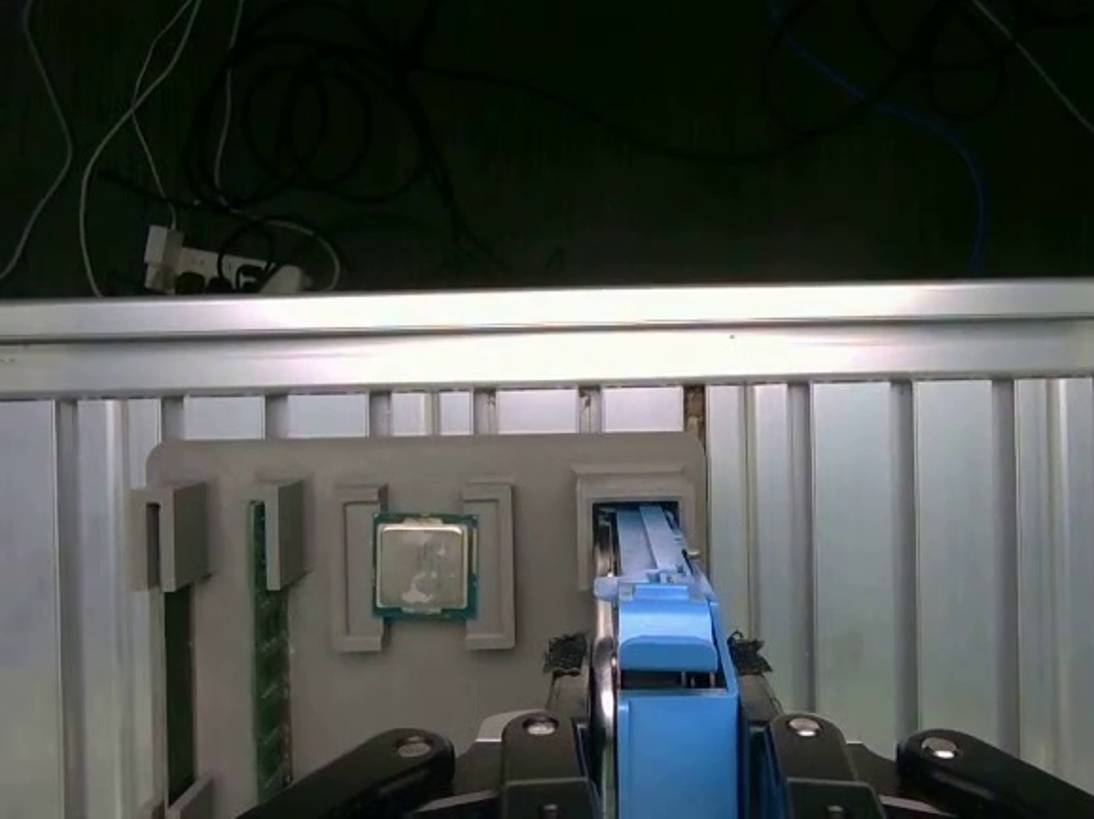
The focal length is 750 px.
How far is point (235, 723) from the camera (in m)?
0.27
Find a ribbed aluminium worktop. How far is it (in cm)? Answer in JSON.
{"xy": [947, 553], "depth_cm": 28.4}
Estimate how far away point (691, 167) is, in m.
1.09
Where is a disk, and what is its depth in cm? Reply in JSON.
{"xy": [676, 727], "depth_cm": 12.6}
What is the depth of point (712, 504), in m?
0.28
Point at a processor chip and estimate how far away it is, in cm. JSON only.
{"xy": [423, 568], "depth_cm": 26.1}
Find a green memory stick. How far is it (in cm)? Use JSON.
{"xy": [271, 668], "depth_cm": 25.9}
